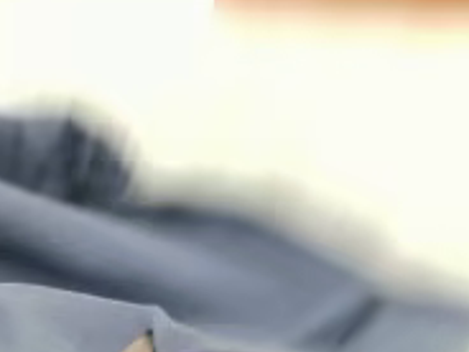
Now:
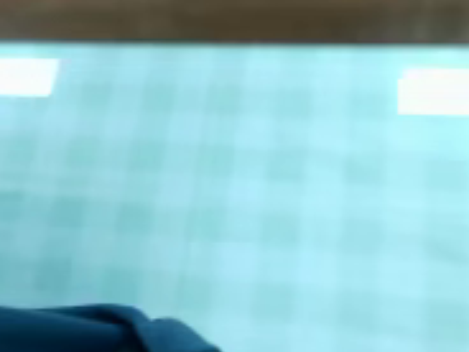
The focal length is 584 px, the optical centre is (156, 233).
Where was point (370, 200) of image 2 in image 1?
out of view
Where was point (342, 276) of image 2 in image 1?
out of view
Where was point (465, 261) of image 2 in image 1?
out of view
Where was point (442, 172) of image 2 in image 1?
out of view
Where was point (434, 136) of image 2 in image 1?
out of view
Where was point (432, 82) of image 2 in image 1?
out of view
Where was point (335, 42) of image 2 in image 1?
out of view
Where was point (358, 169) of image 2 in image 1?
out of view
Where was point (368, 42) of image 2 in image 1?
out of view
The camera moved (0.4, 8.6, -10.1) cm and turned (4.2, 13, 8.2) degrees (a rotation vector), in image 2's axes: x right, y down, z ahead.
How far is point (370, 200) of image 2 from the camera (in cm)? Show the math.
Match in image 1: out of view, so can't triangulate
Depth ≈ 60.5 cm
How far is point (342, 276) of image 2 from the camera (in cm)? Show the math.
Match in image 1: out of view, so can't triangulate
Depth ≈ 58.1 cm
